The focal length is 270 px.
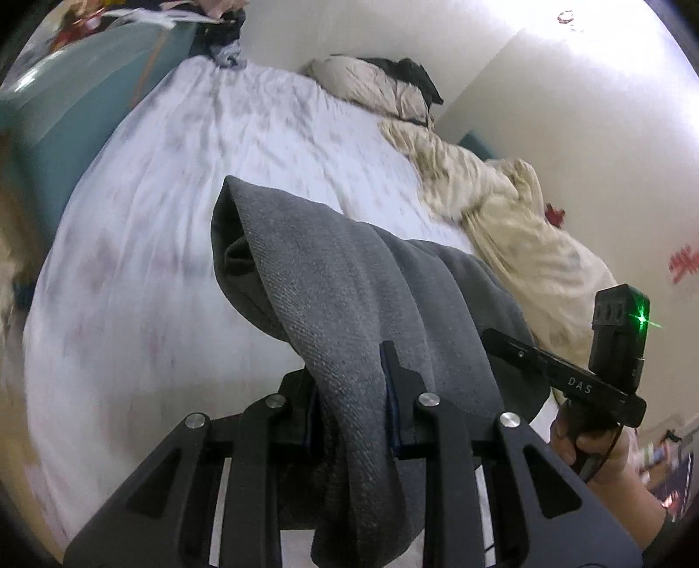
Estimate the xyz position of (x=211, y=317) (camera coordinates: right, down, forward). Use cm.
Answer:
(-15.9, 4.2, 27.5)

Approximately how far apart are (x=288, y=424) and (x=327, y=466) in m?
0.023

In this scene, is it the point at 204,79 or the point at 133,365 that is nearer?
the point at 133,365

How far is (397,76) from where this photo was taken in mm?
1066

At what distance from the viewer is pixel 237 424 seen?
2.70 inches

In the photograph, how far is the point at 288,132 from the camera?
1.961 feet

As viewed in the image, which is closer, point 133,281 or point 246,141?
point 133,281

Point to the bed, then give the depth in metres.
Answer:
[174, 196], 0.312 metres

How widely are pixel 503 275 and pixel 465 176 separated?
35.8cm

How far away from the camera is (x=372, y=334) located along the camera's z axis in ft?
0.357

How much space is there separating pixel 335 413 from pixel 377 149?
0.928m

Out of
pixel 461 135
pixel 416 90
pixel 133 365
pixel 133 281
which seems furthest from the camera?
pixel 461 135

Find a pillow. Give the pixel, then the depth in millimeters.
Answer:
(371, 84), 1028 millimeters

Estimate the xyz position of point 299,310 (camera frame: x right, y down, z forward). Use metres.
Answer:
(-0.018, 0.010, 0.094)

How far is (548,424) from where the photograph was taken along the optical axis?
490 mm

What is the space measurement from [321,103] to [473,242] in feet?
2.406

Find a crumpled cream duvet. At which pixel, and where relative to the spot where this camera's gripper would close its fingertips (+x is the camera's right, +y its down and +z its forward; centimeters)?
[514, 228], offset (46.3, -18.3, 51.7)

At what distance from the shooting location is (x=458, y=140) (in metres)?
1.361

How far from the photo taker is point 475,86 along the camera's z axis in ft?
3.978

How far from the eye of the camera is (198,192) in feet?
1.125
